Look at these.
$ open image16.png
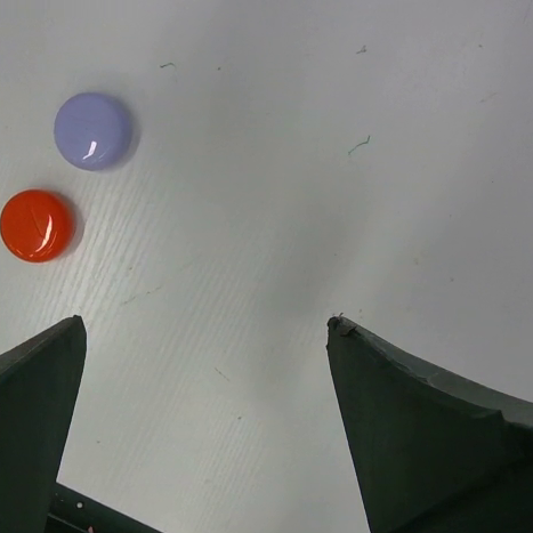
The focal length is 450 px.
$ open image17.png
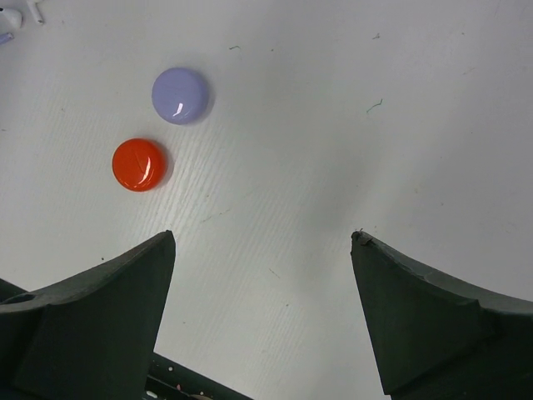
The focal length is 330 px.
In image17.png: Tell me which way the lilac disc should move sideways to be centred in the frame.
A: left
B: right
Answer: B
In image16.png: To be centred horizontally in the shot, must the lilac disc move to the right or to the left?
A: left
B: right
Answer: B
